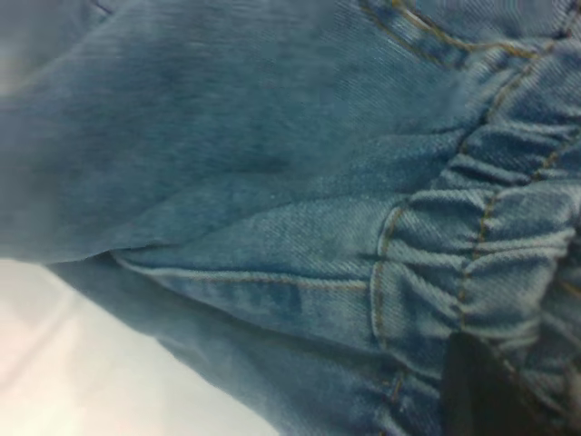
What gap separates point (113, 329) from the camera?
0.798 ft

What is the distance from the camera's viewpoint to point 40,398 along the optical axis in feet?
0.817

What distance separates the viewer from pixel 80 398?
0.241 m

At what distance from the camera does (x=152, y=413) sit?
225mm

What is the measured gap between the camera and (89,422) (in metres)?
0.236

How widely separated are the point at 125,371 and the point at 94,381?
0.054 feet

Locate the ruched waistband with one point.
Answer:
(490,235)

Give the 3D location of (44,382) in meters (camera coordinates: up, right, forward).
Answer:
(-0.072, -0.108, 0.250)

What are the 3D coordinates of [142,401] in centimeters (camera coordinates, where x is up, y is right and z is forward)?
(-7.3, -5.9, 22.8)

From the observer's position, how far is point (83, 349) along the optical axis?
0.247m

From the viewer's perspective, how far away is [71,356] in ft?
0.814

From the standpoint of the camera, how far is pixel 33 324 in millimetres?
262
